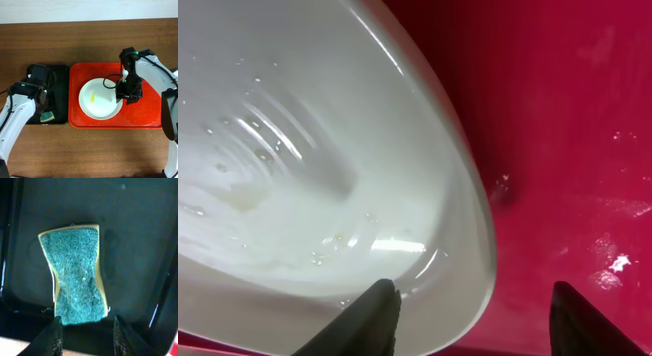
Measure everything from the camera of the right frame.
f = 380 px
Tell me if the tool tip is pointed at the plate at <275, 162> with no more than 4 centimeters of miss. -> No
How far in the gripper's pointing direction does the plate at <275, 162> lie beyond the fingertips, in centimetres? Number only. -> 2.4
